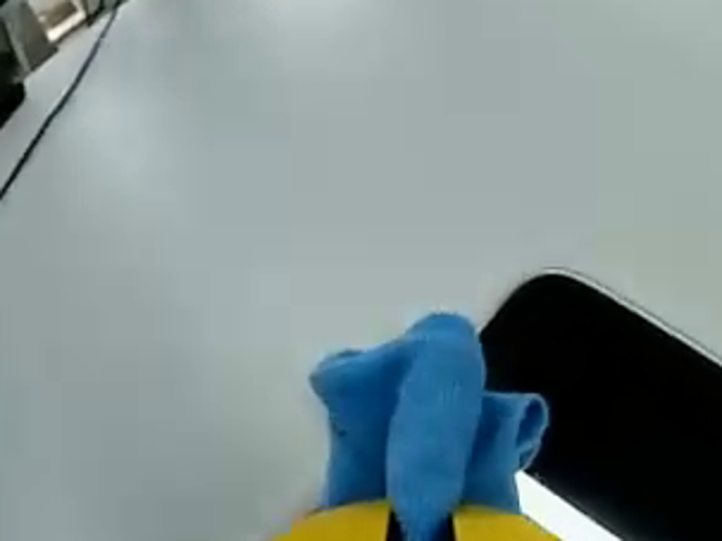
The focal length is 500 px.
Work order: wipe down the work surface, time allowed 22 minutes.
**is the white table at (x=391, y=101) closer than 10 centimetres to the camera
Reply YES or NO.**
NO

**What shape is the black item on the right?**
Rectangular with rounded corners

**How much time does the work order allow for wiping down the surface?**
22 minutes

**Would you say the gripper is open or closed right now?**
The gripper is closed around the blue cloth.

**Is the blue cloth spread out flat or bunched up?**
Bunched up

